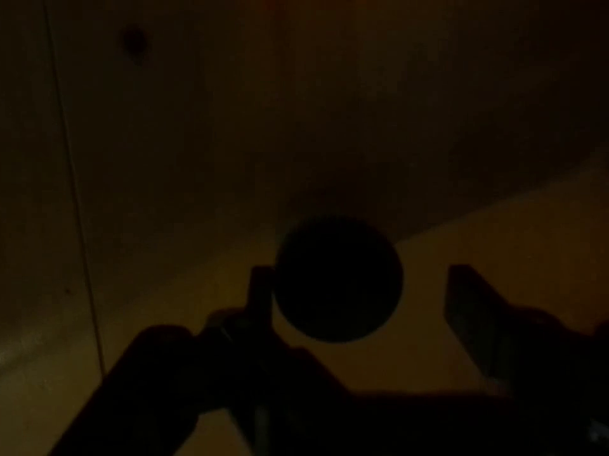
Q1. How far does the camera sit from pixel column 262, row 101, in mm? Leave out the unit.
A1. 234

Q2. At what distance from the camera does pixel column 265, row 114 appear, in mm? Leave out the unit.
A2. 235

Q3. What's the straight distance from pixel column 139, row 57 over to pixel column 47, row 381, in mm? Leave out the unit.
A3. 189

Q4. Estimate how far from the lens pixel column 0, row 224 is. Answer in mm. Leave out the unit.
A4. 244

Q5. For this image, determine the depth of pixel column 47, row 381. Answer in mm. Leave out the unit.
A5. 260

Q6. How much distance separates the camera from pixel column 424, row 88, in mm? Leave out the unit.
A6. 233

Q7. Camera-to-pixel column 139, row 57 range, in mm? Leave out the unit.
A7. 231

